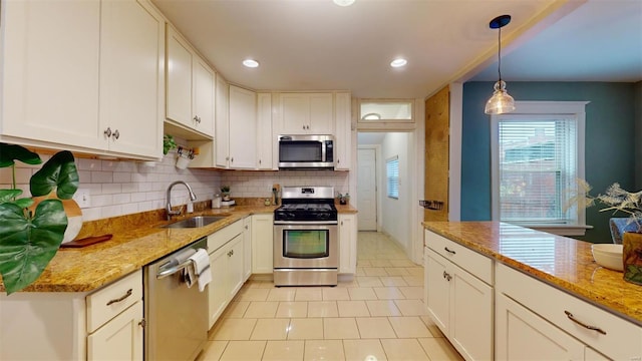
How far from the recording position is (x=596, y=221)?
3166 mm

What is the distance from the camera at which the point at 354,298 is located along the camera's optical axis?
8.54ft

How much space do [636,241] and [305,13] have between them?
2.04m

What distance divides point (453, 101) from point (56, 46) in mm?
3357

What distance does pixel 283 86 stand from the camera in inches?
122

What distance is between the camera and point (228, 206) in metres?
3.24

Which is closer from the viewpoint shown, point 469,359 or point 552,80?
point 469,359

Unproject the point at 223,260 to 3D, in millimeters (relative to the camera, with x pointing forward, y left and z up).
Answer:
(2094, 843, -687)

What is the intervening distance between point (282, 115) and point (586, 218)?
13.8ft

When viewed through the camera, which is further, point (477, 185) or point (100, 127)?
point (477, 185)

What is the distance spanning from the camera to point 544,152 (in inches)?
126

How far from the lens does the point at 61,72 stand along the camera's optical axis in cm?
103

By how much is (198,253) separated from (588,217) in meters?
4.55

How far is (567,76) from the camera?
9.97ft

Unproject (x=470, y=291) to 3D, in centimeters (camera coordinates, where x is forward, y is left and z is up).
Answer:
(147, -91, -67)

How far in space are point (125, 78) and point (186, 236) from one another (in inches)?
38.3

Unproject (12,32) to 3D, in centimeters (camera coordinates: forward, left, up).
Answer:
(87, 110, 53)

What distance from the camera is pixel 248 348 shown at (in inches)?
72.0

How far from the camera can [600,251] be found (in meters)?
1.04

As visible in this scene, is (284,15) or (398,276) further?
(398,276)

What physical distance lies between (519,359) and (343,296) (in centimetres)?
172

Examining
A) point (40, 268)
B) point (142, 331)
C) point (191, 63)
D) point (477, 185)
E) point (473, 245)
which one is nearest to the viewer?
point (40, 268)

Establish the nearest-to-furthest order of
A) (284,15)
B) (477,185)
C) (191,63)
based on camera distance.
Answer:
(284,15)
(191,63)
(477,185)
